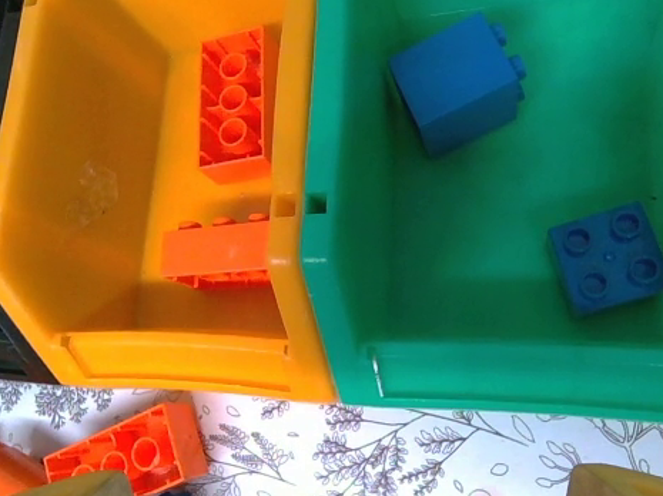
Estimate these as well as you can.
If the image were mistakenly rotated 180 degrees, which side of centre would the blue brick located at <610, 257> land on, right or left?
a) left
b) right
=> a
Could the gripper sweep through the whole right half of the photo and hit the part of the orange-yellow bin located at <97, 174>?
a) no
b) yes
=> a
